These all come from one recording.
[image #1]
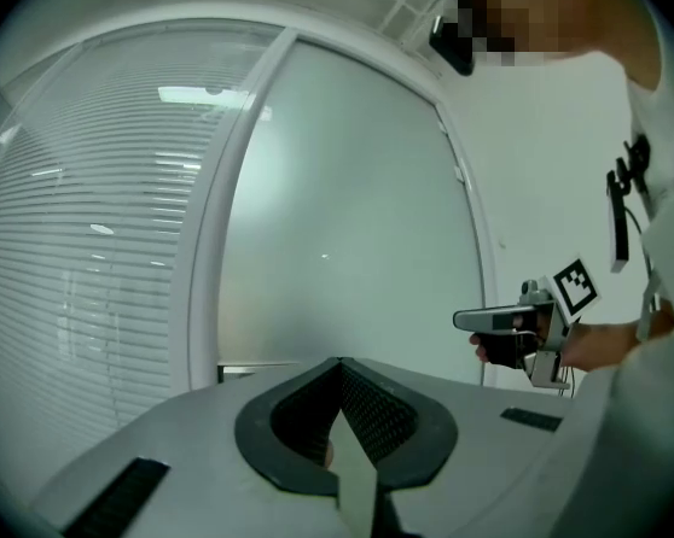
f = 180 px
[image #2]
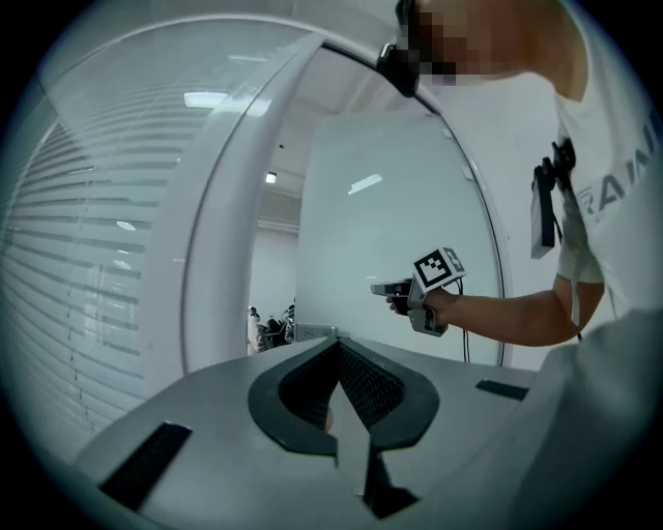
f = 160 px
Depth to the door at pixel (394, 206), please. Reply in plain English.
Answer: I'd say 70.4 cm.
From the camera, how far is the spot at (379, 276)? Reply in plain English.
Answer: Somewhere near 60.6 cm.
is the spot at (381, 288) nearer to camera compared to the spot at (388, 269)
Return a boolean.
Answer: true
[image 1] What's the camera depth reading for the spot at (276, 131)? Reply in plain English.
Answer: The camera is 38.1 cm from the spot at (276, 131).
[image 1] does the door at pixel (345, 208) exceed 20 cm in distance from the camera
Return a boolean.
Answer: true
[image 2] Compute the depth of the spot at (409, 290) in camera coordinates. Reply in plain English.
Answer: That's 31.7 cm.
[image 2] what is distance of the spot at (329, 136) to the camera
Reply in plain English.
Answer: About 78.3 cm.
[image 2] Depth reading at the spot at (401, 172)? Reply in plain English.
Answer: I'd estimate 72.2 cm.
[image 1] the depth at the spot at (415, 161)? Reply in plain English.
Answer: That's 57.1 cm.
